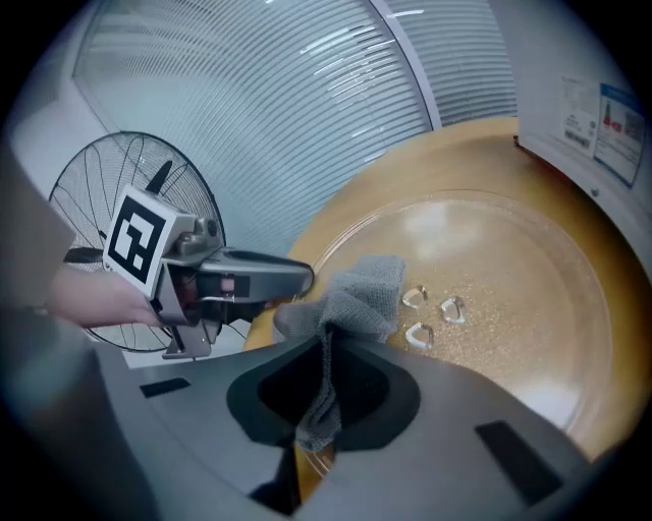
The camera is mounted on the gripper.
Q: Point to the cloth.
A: <357, 289>
